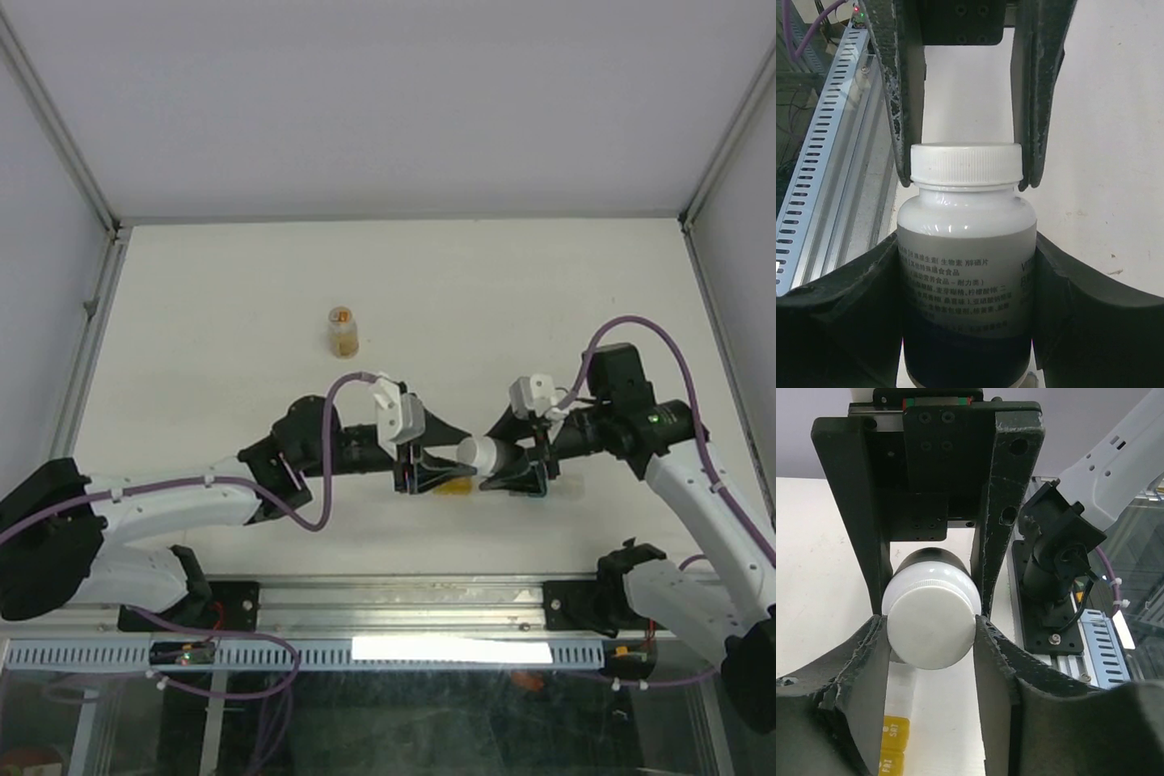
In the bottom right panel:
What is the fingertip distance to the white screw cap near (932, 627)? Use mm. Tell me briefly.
approx 13 mm
